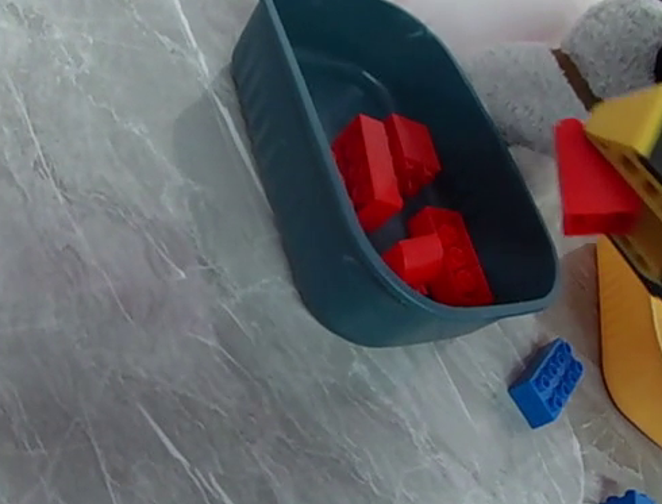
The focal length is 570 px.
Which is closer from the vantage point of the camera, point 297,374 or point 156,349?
point 156,349

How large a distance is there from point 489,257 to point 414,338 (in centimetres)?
10.7

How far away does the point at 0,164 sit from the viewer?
224mm

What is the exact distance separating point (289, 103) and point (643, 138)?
16.6 centimetres

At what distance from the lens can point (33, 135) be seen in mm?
242

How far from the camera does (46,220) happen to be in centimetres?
22.6

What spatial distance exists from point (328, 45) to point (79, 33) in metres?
0.179

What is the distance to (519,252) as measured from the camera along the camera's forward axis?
13.50 inches

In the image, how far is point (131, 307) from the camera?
23.0 cm

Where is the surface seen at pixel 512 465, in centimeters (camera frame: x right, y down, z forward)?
(10.7, 12.6, 30.8)

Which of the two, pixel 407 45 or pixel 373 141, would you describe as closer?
pixel 373 141

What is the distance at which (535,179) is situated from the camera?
1.232ft

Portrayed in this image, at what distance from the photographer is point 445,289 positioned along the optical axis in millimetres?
324

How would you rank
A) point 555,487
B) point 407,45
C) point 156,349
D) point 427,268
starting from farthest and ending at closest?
point 407,45 > point 555,487 > point 427,268 > point 156,349

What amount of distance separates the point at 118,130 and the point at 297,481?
0.631 ft

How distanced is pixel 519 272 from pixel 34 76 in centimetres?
30.3

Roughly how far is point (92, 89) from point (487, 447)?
0.973ft

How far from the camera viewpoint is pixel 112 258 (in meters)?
0.237

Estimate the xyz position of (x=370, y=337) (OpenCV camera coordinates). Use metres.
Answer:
(0.019, 0.041, 0.276)

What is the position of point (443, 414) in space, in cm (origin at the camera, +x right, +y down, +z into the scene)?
(6.1, 8.8, 29.9)

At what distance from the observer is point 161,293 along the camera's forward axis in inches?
9.55

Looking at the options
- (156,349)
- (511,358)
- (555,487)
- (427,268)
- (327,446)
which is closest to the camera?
(156,349)

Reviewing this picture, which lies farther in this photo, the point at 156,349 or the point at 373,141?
the point at 373,141
